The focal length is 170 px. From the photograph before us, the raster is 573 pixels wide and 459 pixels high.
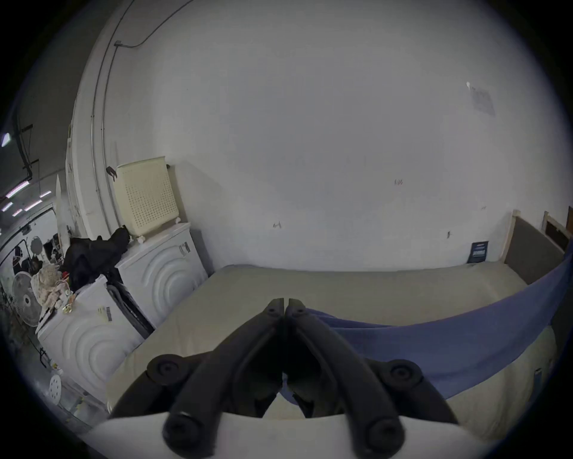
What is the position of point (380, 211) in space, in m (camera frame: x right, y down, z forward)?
(0.444, -0.092, 0.730)

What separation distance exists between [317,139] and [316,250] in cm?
57.0

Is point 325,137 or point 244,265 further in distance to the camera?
point 244,265

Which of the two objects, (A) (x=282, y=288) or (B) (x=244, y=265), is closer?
(A) (x=282, y=288)

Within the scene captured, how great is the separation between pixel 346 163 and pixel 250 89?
63.1 centimetres

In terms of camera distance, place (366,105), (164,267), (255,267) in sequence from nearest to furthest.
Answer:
(366,105), (164,267), (255,267)

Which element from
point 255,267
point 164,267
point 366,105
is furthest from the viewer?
point 255,267

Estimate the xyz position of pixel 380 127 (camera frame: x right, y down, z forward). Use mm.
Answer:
(416, -454, 586)

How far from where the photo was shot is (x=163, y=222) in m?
0.925

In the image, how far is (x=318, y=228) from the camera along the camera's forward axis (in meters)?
0.867

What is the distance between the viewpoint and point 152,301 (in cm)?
68.4

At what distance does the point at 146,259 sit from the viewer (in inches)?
27.25

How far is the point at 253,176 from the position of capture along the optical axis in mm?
869

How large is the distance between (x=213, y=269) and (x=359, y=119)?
1408 mm

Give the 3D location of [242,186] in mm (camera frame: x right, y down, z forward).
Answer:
(-249, -246, 914)

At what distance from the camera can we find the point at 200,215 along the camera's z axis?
3.630 ft

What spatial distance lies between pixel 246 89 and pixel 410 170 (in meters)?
0.911

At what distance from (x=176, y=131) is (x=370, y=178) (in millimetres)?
1275

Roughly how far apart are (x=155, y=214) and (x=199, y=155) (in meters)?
0.471

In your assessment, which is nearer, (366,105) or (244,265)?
(366,105)

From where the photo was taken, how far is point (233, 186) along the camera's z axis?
93.1 centimetres

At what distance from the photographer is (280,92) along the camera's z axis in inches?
25.56

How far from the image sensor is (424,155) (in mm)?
556
